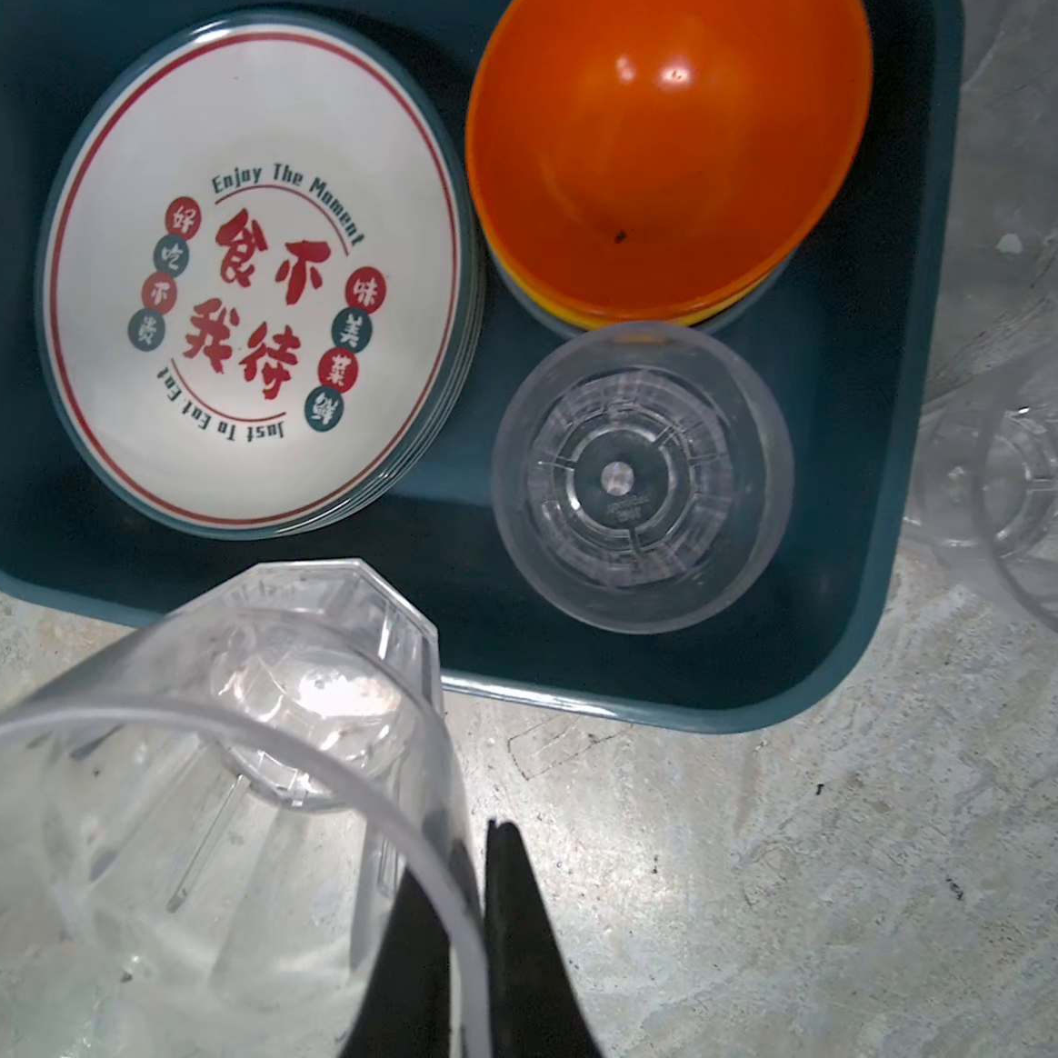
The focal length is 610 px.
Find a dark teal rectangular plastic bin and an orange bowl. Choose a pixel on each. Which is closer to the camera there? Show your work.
Dark teal rectangular plastic bin: at (18, 461), depth: about 27.3 cm
Orange bowl: at (673, 94), depth: about 19.8 cm
Comparison: 19.8 < 27.3
Answer: orange bowl
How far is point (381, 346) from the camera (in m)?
0.252
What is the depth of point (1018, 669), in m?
0.239
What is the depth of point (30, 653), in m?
0.331
